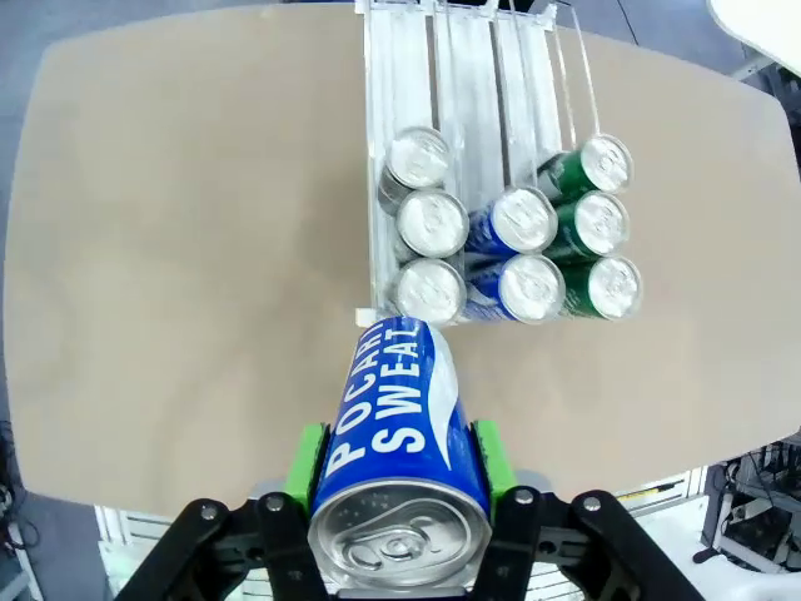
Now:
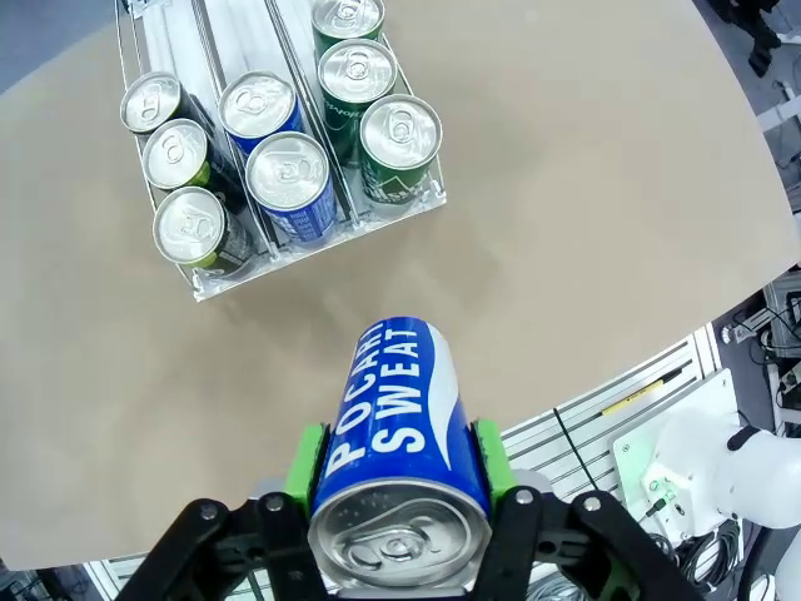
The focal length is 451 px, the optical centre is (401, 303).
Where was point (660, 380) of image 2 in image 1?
[656, 488]
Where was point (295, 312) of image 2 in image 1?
hidden
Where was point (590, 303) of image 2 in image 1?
[647, 425]
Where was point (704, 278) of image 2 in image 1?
[726, 429]
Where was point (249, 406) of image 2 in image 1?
hidden
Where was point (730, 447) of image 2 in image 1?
[695, 560]
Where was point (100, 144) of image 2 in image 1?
[297, 132]
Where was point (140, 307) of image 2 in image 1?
[298, 309]
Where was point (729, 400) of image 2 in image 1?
[699, 521]
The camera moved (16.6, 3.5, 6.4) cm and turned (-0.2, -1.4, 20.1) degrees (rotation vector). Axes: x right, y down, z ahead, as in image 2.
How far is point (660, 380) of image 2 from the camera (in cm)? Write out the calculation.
In image 1: (656, 488)
Lens distortion: too large to triangulate
Depth by eye ≈ 58.0 cm
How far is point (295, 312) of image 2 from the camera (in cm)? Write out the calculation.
In image 1: hidden, so can't triangulate
Depth by eye ≈ 39.9 cm
